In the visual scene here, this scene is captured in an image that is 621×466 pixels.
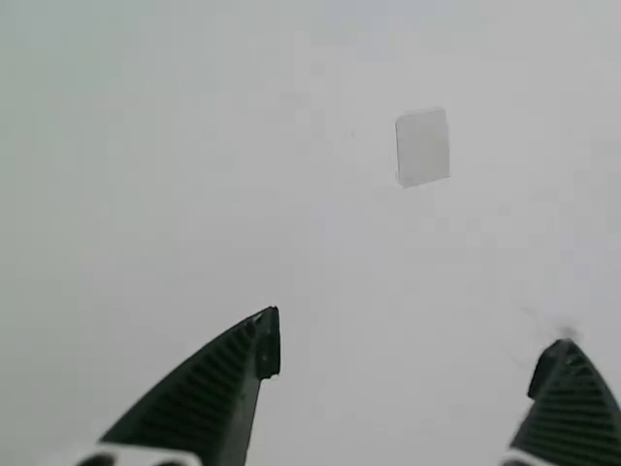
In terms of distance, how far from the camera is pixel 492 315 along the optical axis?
369mm

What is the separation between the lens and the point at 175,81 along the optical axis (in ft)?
0.80

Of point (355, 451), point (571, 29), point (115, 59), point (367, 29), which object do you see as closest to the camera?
point (115, 59)

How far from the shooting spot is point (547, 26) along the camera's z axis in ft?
1.04

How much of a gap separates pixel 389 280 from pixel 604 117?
214 millimetres

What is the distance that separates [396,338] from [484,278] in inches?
3.45

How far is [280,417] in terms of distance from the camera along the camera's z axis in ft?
1.05

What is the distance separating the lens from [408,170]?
0.32 meters

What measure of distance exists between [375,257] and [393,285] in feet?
0.10

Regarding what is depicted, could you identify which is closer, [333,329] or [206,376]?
[206,376]

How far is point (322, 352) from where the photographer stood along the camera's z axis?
32.5 cm

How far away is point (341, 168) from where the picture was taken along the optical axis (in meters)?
0.30

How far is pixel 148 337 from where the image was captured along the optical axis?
0.882 ft

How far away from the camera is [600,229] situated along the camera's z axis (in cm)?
37.7

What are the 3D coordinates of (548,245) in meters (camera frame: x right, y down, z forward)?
(0.191, 0.010, 0.366)

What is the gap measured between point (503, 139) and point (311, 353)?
0.21 m

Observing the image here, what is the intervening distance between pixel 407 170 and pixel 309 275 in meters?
0.11

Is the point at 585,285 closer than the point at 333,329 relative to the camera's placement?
No

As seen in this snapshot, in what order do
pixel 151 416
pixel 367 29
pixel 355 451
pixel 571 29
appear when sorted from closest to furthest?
1. pixel 151 416
2. pixel 367 29
3. pixel 571 29
4. pixel 355 451

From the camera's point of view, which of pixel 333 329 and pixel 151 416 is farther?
pixel 333 329

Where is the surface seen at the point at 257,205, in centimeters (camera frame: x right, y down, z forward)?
(-4.0, -1.8, 28.4)

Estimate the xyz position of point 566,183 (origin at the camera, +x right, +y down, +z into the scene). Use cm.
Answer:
(19.9, -4.0, 35.4)

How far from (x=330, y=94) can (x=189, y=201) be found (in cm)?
11.4
